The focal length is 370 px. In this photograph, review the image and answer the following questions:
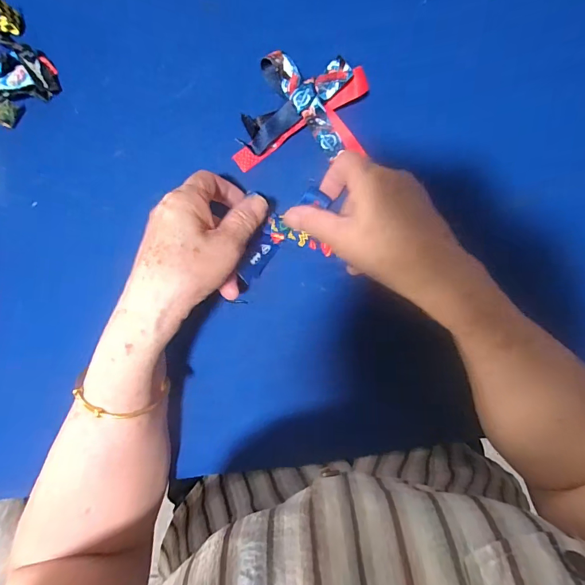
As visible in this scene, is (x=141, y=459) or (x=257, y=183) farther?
(x=257, y=183)

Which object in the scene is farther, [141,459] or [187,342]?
[187,342]

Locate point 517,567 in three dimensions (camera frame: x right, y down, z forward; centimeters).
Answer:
(9.9, 12.1, 16.4)

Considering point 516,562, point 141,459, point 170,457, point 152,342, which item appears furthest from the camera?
point 170,457

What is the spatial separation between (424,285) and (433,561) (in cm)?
15.6

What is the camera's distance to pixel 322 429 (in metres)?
0.338

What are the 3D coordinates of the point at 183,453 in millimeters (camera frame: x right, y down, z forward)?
(-98, 144, 332)

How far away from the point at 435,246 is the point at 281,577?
211 mm

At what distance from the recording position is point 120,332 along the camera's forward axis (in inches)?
9.95

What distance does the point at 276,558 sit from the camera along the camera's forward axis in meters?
0.185

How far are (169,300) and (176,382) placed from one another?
0.116 m

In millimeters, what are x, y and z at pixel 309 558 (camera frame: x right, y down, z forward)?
(8, 132, 184)

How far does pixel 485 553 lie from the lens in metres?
0.171

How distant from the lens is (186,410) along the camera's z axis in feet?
1.102

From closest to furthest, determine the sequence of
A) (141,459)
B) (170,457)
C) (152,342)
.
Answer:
(152,342), (141,459), (170,457)

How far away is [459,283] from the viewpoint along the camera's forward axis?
0.251m

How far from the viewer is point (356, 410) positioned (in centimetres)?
34.2

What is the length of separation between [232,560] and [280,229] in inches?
9.46

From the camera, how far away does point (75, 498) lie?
26.4 cm

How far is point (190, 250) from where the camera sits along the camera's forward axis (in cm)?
25.7

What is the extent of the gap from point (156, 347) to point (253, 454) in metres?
0.150

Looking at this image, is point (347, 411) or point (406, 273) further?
point (347, 411)

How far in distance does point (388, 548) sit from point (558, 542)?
78 millimetres
